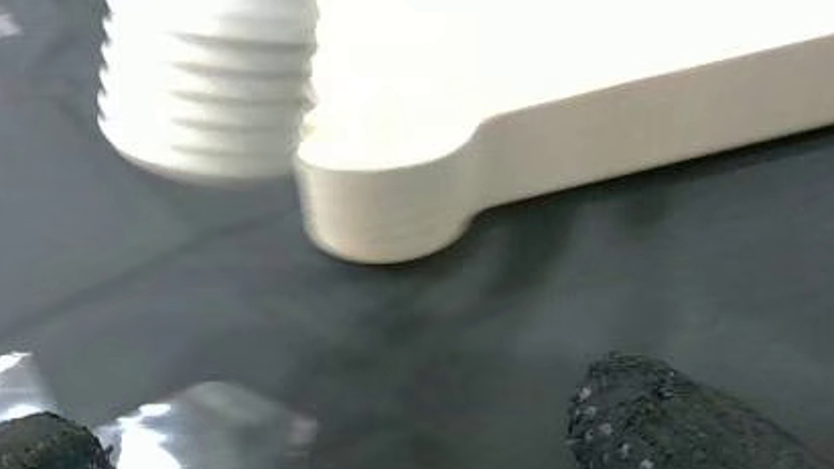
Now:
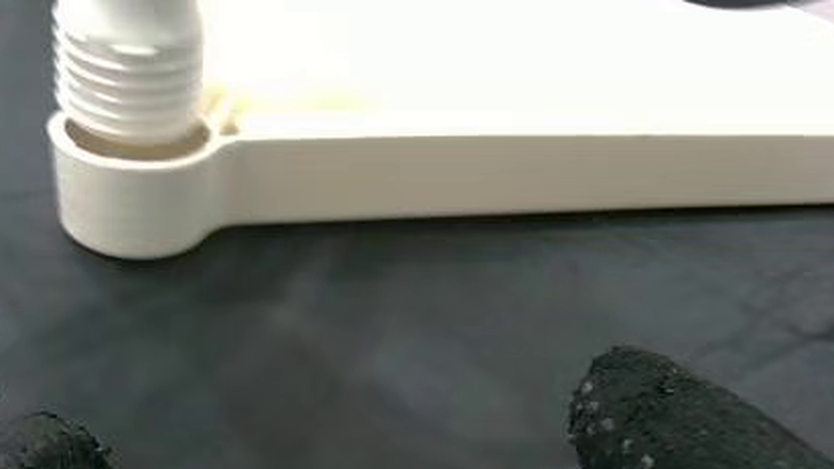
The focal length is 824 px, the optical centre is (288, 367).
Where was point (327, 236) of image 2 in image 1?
[590, 199]
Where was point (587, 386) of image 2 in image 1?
on the gripper
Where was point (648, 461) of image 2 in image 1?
on the gripper
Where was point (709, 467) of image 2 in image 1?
on the gripper
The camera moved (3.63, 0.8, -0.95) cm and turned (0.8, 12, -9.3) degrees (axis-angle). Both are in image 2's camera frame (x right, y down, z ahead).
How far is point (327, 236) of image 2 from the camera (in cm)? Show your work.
In image 1: (590, 199)
Lens distortion: small
Corrected for the turn = (590, 199) rotated by (-0.8, -12, 9.3) degrees = (426, 254)
Parallax in x = 426 - 327 = 99 px
Pixels from centre = 426 - 288 = 138 px
Depth = (focal length * move right - pixels from centre * move ahead) / parallax = (824 * 3.63 - 138 * (-0.95)) / 99 = (2991.12 - (-131.1)) / 99 = 3122.22 / 99 = 31.5 cm
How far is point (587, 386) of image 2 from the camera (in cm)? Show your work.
In image 1: it moves with the camera, so can't triangulate
Estimated depth ≈ 10.0 cm
